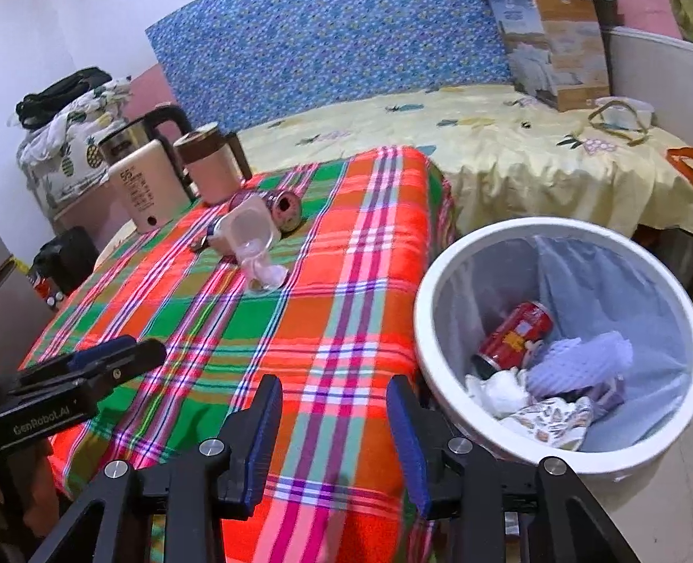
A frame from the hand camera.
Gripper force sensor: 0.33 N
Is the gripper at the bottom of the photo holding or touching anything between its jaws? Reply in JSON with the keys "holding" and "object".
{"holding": false, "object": null}

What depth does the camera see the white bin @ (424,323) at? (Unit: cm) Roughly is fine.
22 cm

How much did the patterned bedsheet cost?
I can't tell what the bedsheet cost from a photo.

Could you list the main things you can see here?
I can see a table with a plaid cloth, two pitcher-like containers, a translucent cup, a can lying on its side, a lined bin with rubbish in it, a bed with a patterned sheet, a cardboard box and black gripper parts.

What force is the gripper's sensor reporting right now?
The gripper's force sensor reads 0.33 N.

